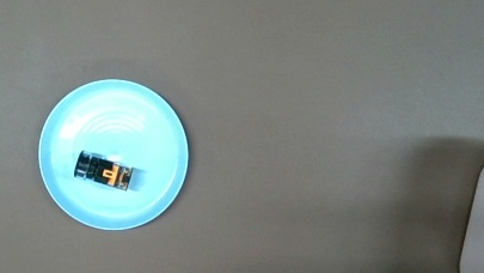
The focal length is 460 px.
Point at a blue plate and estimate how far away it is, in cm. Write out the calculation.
Pixel: (118, 120)
Opposite edges: (60, 102), (166, 207)
Size in pixels = √((166 - 60)² + (207 - 102)²) = 149 px
Physical size ≈ 18.6 cm
Depth = focal length · physical size / size in pixels = 460 · 18.6 / 149 = 57.4 cm
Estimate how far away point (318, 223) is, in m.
0.598
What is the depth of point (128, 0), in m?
0.577
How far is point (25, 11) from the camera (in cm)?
57.8
